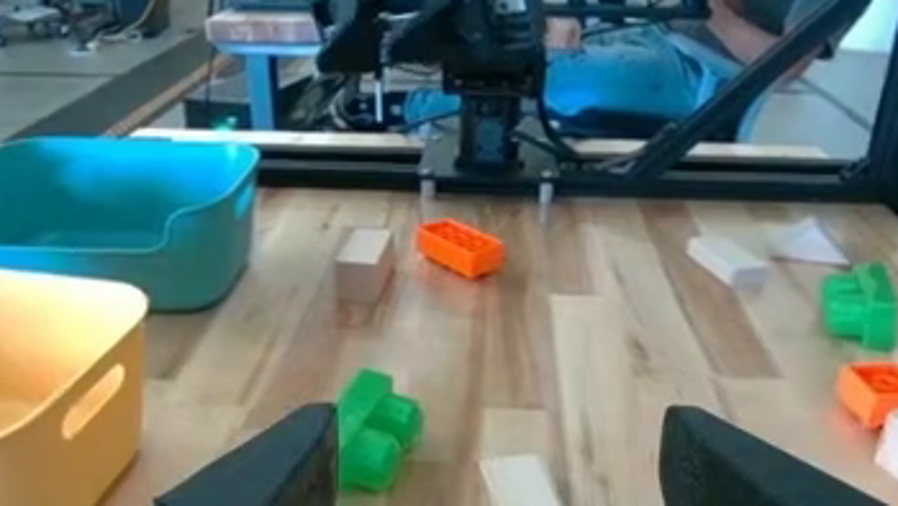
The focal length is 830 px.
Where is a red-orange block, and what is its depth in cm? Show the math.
Pixel: (452, 245)
Edges: (419, 230), (501, 266)
Size in pixels = √((501 - 419)² + (266 - 230)²) = 90 px
True size ≈ 7.0 cm
Distance from the camera = focal length · true size / size in pixels = 830 · 7.0 / 90 = 64.6 cm
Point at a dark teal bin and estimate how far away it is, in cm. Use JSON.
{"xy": [121, 209], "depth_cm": 65.8}
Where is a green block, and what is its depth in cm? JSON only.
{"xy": [858, 294], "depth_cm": 53.5}
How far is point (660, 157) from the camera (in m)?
0.753
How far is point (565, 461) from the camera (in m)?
0.423
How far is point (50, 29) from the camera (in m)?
5.035
